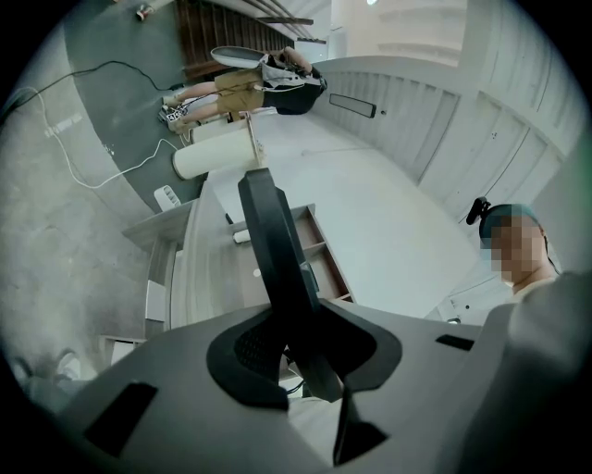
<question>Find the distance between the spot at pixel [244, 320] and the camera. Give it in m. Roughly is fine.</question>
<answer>0.07 m</answer>
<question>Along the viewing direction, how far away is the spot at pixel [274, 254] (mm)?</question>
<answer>82 mm</answer>
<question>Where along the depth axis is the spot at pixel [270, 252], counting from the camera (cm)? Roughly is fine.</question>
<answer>8 cm</answer>
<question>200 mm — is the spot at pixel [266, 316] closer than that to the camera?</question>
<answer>yep</answer>
